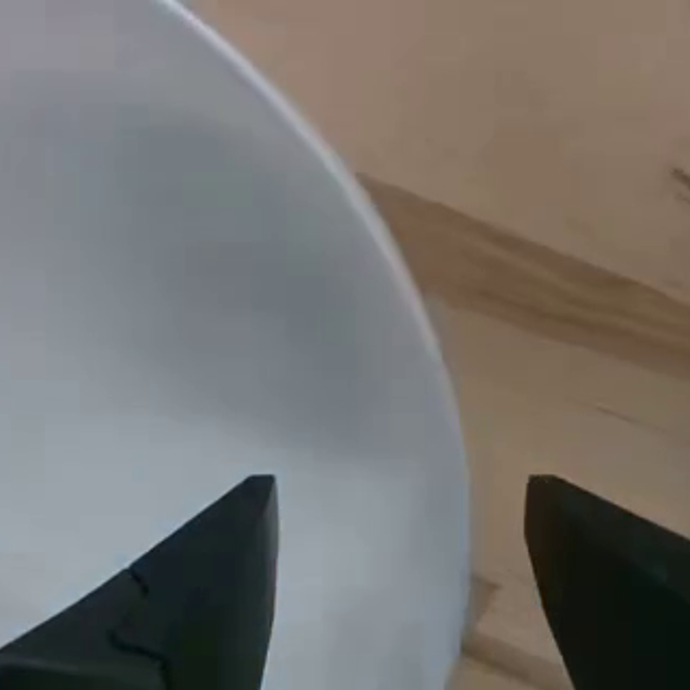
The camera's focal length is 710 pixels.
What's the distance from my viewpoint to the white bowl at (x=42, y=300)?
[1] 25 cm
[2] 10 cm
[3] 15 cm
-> 3
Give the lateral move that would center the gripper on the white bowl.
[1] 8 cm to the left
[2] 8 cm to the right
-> 1
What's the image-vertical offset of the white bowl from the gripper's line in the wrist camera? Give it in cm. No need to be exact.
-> 2 cm up
